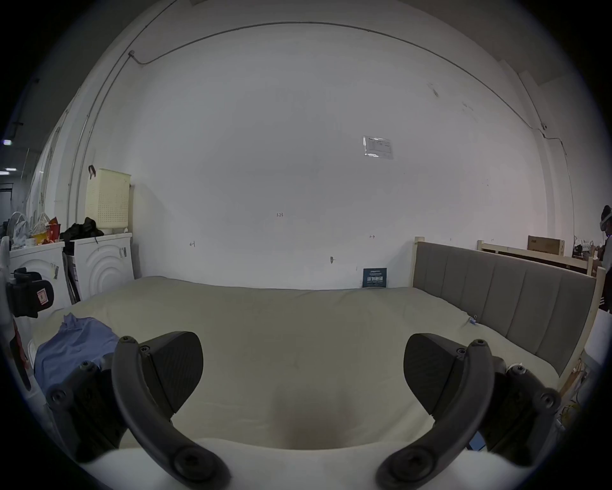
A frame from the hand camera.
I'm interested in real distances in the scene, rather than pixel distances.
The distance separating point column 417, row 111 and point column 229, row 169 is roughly 1558 mm.
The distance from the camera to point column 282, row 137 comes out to 1066 mm.
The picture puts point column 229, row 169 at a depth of 1077 mm.
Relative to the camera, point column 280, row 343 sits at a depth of 540 mm.
